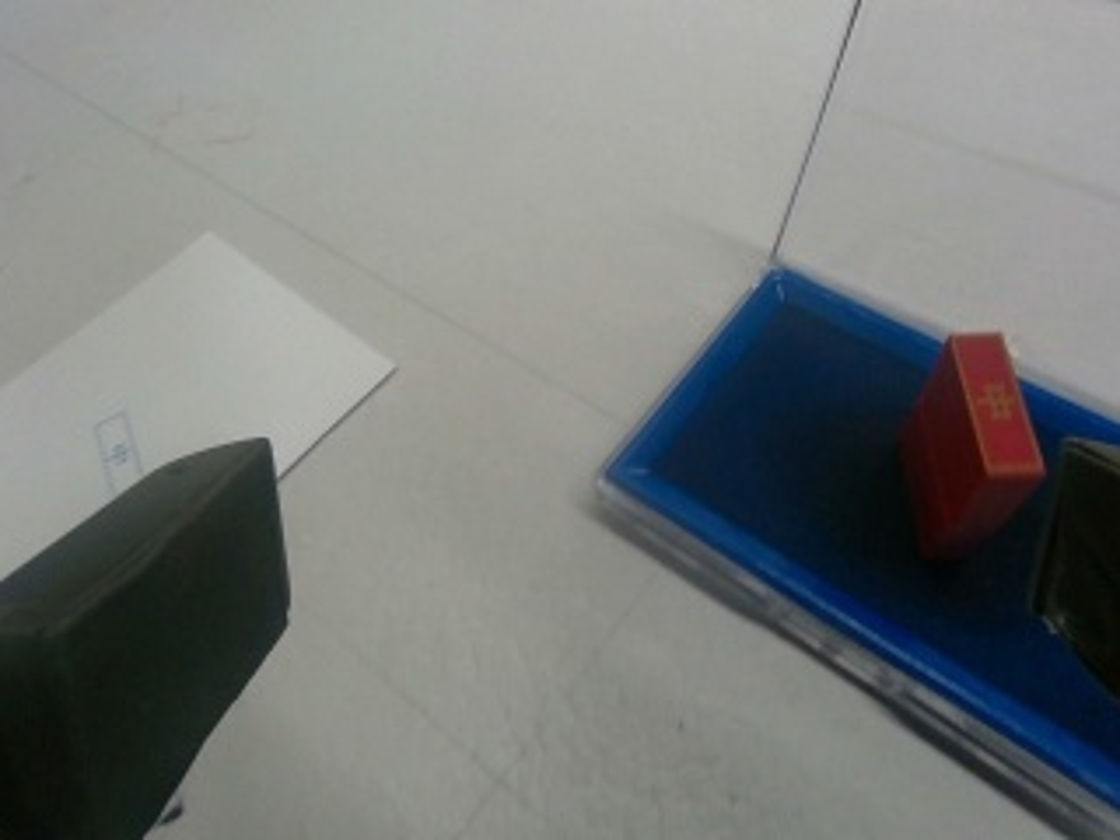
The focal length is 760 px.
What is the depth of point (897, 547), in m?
0.174
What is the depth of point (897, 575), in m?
0.170
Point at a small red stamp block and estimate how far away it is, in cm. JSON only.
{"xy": [974, 435], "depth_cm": 14.2}
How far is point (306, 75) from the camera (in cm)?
32.5
